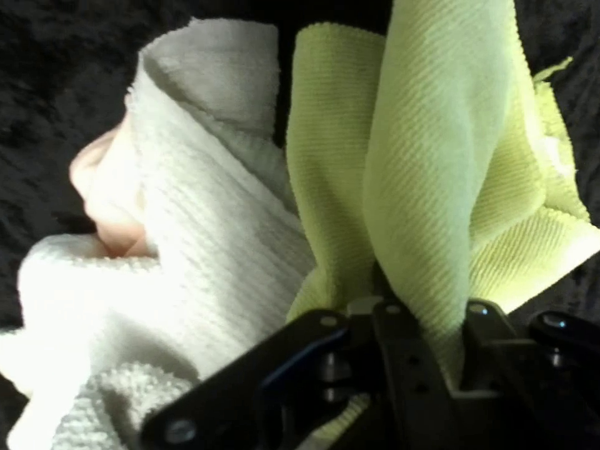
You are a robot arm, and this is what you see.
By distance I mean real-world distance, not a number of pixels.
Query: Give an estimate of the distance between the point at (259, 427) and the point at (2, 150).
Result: approximately 21.1 centimetres
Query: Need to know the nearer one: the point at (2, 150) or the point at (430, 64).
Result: the point at (430, 64)
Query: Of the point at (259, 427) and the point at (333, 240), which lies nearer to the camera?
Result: the point at (259, 427)
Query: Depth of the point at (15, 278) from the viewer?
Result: approximately 26.9 centimetres
